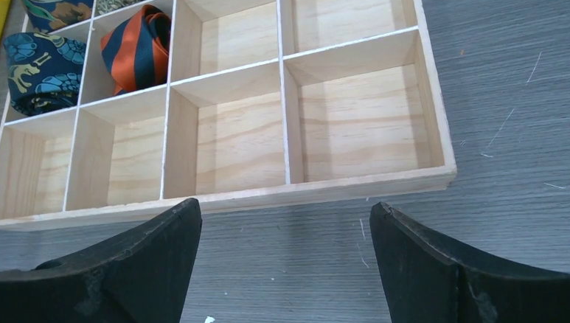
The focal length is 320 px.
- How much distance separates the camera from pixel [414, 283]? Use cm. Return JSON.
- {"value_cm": 9.7}
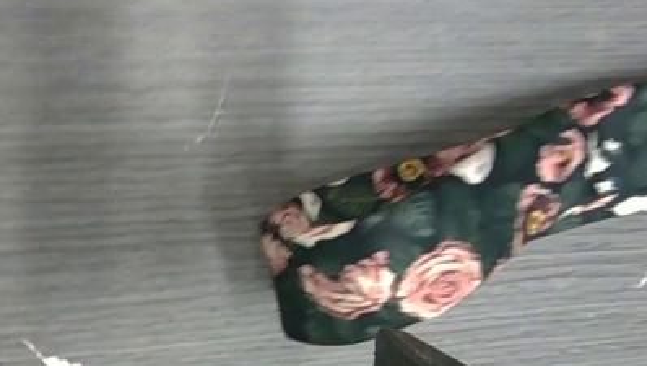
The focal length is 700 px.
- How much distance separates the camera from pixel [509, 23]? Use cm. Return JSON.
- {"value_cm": 21.8}
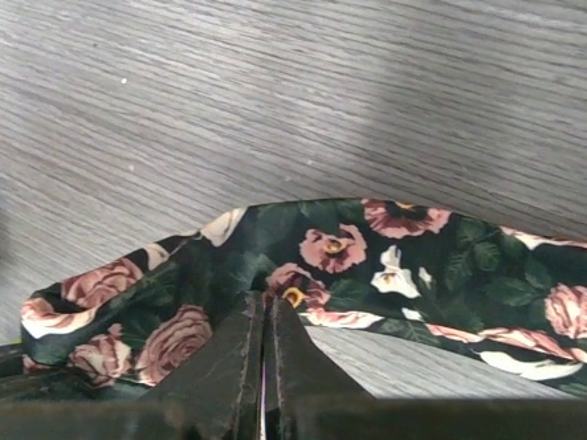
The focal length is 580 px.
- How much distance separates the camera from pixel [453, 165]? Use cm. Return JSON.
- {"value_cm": 14.5}
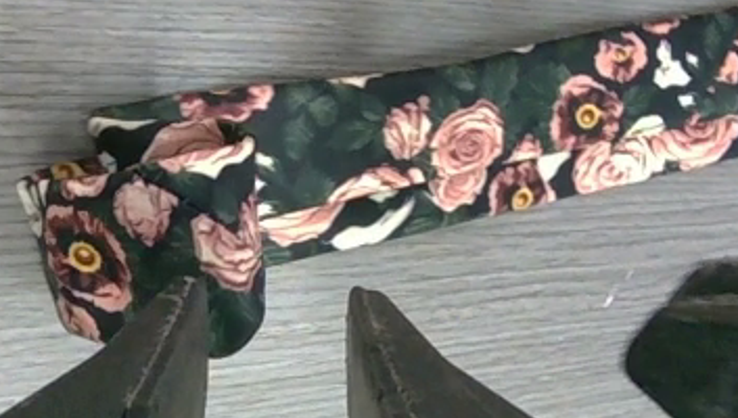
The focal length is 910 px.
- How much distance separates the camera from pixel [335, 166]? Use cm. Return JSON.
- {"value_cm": 21.7}
